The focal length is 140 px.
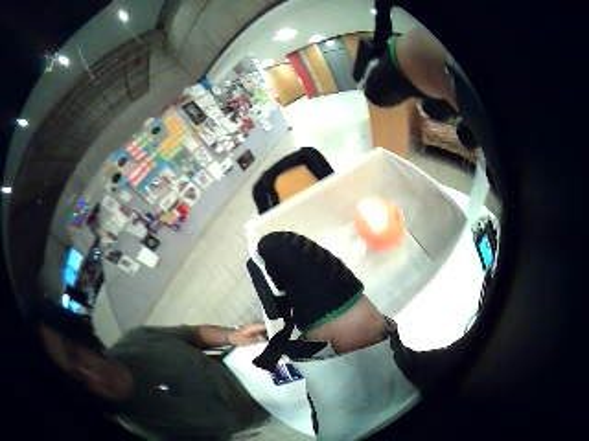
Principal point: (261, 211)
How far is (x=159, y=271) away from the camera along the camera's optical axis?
1710mm

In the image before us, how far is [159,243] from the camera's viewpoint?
1.68m

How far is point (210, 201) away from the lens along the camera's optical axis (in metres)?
2.13

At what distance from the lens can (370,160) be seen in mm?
281

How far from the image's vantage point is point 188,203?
1.90 meters

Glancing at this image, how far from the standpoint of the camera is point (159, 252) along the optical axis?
1.70m

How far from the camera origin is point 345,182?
300mm

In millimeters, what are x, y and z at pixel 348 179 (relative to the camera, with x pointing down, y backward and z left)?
(-74, -297, -204)

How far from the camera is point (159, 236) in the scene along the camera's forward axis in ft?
5.48

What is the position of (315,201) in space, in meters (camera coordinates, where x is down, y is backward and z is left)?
(-0.022, -0.313, -0.124)

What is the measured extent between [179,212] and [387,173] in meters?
2.13

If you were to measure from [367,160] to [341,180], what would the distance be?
0.296 feet

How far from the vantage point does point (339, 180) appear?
29.6cm

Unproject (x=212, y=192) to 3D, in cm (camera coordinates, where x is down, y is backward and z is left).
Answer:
(-29.3, -212.8, 75.1)
